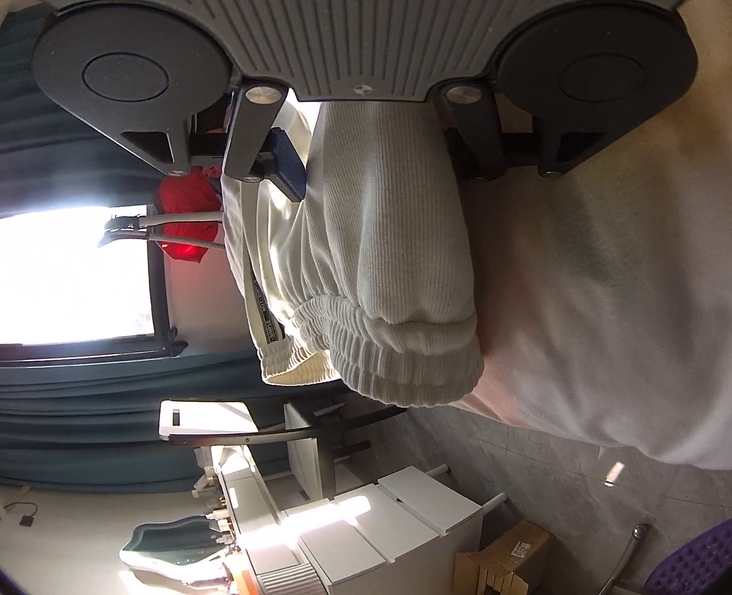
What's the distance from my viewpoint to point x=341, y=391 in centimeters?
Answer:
Around 170.5 centimetres
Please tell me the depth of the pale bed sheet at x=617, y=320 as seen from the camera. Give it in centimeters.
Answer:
Around 10.0 centimetres
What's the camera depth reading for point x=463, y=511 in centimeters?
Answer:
Around 82.8 centimetres
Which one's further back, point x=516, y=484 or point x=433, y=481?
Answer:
Point x=433, y=481
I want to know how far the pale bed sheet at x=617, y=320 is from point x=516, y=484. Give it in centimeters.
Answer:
Around 107.0 centimetres
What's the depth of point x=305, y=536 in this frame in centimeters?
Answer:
Around 77.5 centimetres
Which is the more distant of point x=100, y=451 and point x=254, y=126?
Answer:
Point x=100, y=451
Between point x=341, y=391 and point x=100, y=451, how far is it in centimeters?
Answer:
Around 144.1 centimetres
